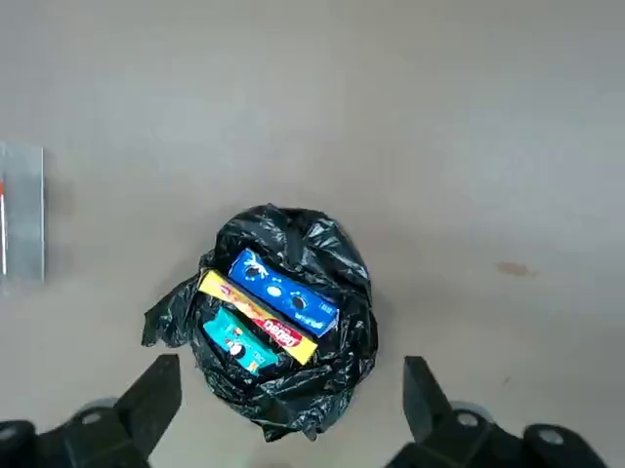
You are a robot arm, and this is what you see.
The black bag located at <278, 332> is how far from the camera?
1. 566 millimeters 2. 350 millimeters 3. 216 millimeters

1.

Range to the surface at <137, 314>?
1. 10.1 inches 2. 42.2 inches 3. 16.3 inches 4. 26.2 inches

4.

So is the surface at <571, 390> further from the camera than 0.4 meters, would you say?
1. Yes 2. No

1.

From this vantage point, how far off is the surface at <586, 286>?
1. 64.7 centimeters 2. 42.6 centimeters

1.

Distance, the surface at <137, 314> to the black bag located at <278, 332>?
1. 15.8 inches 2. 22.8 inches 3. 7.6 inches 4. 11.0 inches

4.

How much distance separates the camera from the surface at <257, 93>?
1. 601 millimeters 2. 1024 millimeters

1.

